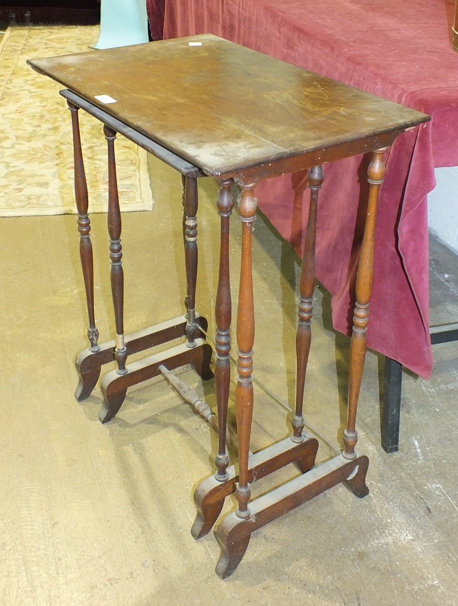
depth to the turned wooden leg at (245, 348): 145.8 centimetres
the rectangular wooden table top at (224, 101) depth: 151.5 centimetres
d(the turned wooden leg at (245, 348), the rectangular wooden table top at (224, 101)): 37.4 centimetres
